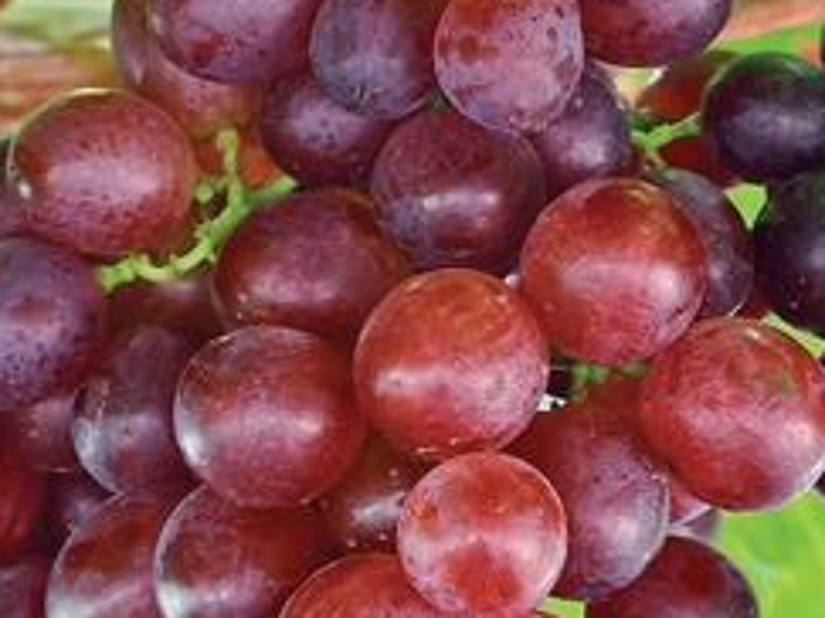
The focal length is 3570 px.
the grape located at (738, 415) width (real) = 0.9 in
